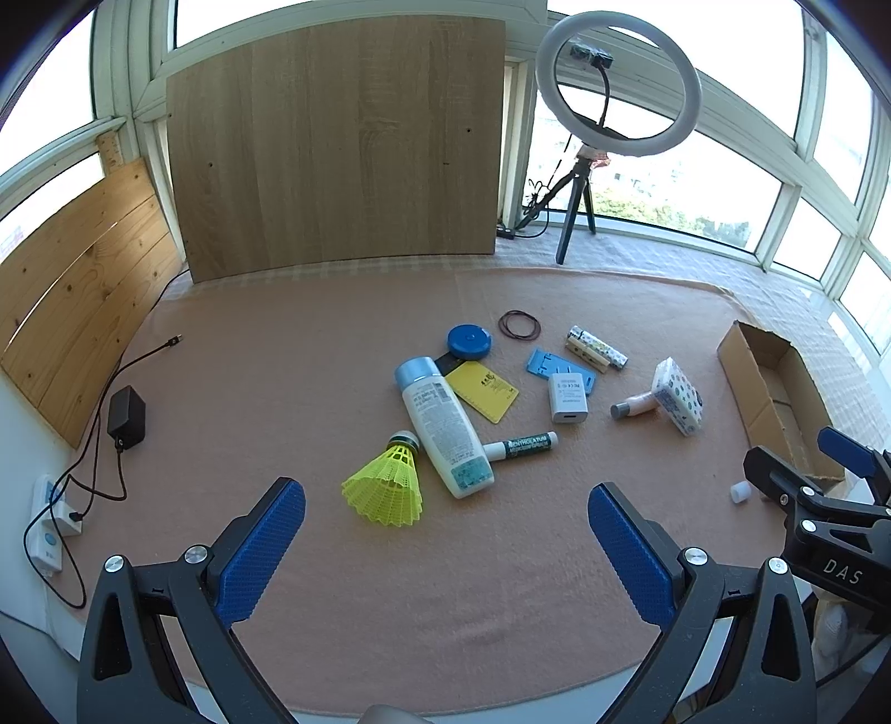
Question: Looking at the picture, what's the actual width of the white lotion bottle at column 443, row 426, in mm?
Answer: Looks like 47 millimeters.

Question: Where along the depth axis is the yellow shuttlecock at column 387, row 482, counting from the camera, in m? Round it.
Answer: The camera is 0.23 meters from the yellow shuttlecock at column 387, row 482.

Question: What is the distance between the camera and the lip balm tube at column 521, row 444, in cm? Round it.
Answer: The depth is 30 centimeters.

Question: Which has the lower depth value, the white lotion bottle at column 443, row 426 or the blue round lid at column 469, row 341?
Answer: The white lotion bottle is closer to the camera.

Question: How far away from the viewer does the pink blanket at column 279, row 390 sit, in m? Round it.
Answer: Estimated at 0.34 meters.

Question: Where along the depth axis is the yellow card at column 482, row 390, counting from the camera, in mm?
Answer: 353 millimeters from the camera.

